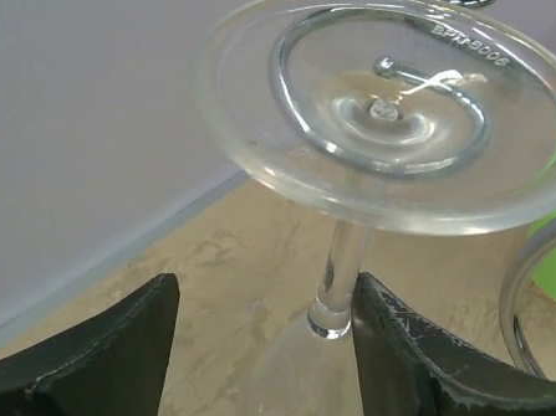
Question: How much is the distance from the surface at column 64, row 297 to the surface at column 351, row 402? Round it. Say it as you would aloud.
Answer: twelve inches

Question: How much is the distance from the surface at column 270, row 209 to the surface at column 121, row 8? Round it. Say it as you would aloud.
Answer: ten inches

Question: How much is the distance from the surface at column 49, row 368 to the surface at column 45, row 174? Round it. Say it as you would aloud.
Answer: sixteen inches

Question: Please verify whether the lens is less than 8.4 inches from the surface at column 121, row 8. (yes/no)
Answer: no

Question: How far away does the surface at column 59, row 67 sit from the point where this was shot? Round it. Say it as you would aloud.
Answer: sixteen inches

